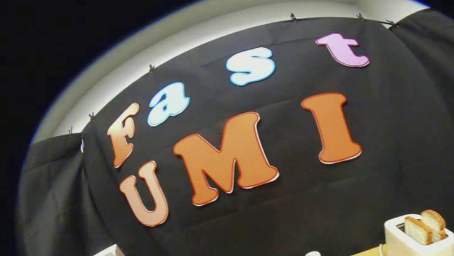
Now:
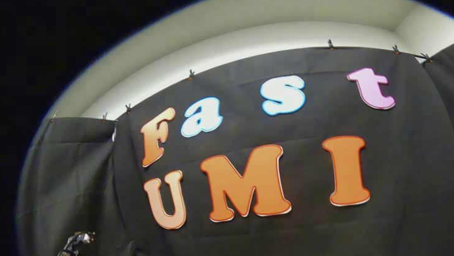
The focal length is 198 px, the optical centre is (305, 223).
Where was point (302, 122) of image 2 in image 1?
[275, 86]
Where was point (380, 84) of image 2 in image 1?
[351, 46]
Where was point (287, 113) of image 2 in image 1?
[258, 80]
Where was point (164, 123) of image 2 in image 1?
[129, 119]
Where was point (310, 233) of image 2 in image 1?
[304, 199]
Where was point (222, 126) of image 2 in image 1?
[191, 106]
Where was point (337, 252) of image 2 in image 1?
[338, 216]
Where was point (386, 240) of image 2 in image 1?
[387, 193]
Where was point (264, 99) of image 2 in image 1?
[231, 72]
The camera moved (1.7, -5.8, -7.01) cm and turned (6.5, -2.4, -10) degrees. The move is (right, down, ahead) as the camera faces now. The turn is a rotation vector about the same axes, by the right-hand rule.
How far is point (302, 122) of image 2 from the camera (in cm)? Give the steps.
In image 1: (275, 86)
Lens distortion: too large to triangulate
Depth ≈ 68.2 cm
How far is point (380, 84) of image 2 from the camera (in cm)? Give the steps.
In image 1: (351, 46)
Lens distortion: too large to triangulate
Depth ≈ 62.7 cm
